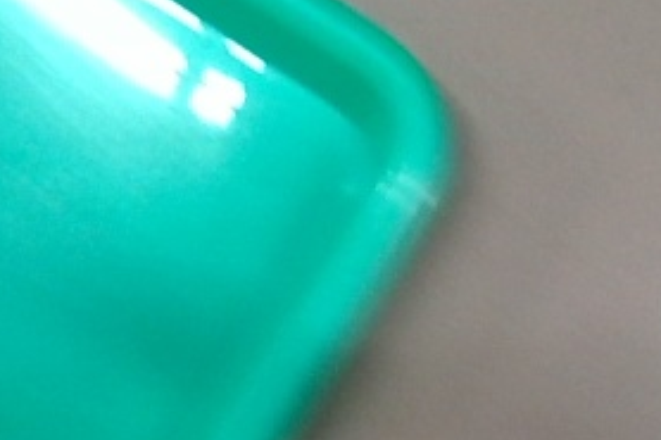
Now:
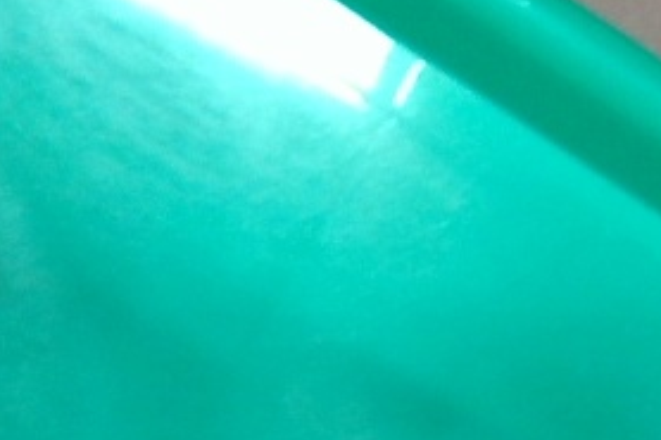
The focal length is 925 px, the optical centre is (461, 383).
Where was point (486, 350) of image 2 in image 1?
out of view
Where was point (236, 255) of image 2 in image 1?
out of view
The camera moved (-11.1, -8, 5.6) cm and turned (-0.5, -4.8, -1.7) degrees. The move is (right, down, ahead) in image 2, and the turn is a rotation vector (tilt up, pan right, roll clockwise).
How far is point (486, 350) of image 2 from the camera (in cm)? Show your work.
Match in image 1: out of view, so can't triangulate
Depth ≈ 19.6 cm
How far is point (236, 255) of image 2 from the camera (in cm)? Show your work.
Match in image 1: out of view, so can't triangulate
Depth ≈ 19.5 cm
